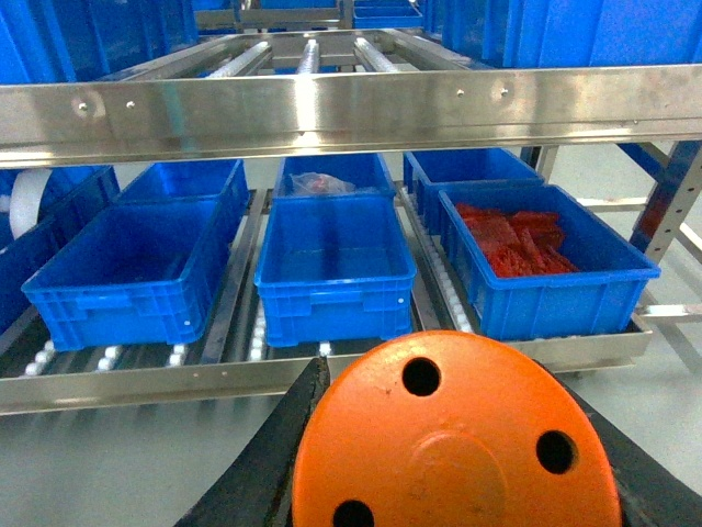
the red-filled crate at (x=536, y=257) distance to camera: 43.0 inches.
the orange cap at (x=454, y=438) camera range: 2.5 inches.
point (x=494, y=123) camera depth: 23.6 inches.
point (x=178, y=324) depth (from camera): 36.8 inches.
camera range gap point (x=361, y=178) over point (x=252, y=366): 31.0 inches.
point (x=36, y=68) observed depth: 20.3 inches.
